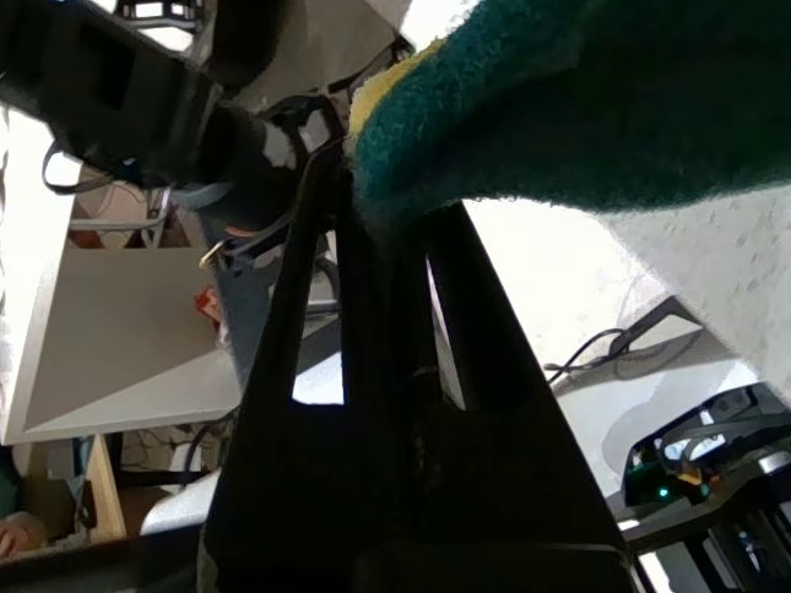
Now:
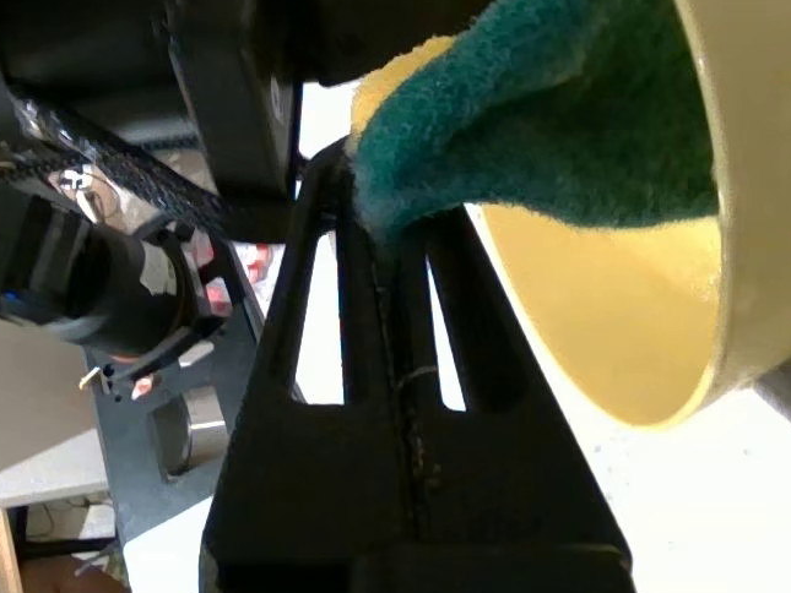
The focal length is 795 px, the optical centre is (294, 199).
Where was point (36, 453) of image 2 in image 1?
[138, 382]
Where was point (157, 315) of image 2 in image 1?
[276, 189]
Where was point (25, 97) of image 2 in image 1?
moved
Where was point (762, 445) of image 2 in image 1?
out of view
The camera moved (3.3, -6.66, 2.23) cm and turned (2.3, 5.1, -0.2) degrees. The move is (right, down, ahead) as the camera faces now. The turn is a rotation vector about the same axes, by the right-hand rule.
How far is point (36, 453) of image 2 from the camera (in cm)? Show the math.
Same point in image 1: (138, 382)
Lens distortion: small
Without the rotation = (138, 382) rotated by (-2.3, -5.1, 0.2) degrees = (60, 420)
Parallax in y = 420 - 453 = -33 px
Pixels from centre = 420 - 199 = 221 px
Depth = (focal length × move down - pixels from centre × move ahead) / parallax = (795 × (-6.66) - 221 × 2.23) / (-33) = (-5294.7 - 492.83) / (-33) = -5787.53 / (-33) = 175.4 cm
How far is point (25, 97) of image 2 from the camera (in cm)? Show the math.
Same point in image 1: it moved, so can't triangulate
Estimated depth ≈ 19.6 cm
